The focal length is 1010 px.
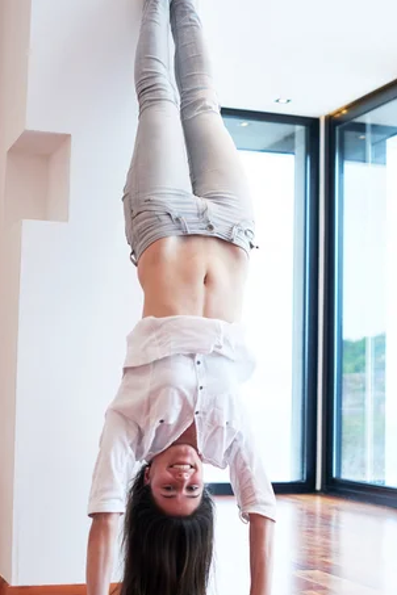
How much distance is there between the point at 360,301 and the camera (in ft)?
21.4

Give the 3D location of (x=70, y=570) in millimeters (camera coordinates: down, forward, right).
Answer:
(824, 3057, -386)

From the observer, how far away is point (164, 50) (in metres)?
3.17

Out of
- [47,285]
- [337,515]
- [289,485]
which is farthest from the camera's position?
[289,485]

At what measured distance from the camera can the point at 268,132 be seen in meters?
6.88

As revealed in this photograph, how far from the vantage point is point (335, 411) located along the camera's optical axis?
6.69 meters

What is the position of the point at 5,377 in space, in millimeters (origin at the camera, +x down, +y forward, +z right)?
(256, 3234, -616)

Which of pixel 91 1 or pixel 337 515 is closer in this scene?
pixel 91 1

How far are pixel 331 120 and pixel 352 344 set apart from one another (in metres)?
1.55

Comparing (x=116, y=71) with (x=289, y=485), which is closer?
(x=116, y=71)

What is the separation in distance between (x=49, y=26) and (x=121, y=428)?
1387 mm

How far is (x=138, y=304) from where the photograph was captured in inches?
128

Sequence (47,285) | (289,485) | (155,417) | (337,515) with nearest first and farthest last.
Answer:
(155,417), (47,285), (337,515), (289,485)

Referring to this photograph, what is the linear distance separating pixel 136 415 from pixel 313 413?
167 inches

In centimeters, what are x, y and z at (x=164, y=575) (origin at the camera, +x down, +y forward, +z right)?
(72, 260, -9)

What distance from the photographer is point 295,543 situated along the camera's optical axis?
4.37m

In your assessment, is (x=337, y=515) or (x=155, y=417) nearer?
(x=155, y=417)

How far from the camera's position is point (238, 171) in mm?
3142

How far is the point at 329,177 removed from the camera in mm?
6868

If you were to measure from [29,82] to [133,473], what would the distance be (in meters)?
1.28

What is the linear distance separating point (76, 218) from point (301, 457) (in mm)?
3978

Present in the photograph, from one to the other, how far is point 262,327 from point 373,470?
1.20 metres

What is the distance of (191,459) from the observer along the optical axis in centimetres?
267
